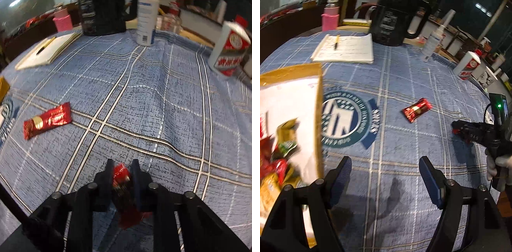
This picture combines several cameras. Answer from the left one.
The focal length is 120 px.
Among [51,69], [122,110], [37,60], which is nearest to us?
[122,110]

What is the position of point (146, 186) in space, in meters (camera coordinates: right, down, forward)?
(0.015, 0.043, 0.078)

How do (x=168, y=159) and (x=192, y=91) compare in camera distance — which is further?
(x=192, y=91)

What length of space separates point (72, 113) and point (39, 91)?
4.06 inches

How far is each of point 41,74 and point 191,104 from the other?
301 mm

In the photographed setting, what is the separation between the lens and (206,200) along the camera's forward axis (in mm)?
102

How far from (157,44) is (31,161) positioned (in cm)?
34.7

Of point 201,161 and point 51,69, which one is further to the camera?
point 51,69

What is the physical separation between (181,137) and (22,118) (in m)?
0.248

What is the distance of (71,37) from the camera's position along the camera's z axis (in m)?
0.255

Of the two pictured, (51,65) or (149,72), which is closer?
(149,72)

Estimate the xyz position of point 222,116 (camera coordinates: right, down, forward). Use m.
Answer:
(0.166, -0.020, 0.158)

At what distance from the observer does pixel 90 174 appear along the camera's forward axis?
12.0 centimetres

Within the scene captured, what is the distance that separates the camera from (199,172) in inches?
4.69

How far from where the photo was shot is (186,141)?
0.139 meters

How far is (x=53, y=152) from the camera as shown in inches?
5.06

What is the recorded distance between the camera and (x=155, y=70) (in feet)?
0.624

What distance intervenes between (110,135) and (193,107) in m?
0.130

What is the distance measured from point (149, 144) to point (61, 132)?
4.38 inches

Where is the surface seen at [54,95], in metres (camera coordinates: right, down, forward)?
(-0.117, -0.051, 0.170)

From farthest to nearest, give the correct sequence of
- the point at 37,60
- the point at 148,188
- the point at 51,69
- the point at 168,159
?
the point at 37,60, the point at 51,69, the point at 168,159, the point at 148,188

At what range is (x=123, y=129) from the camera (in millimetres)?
144

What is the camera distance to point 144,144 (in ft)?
0.435
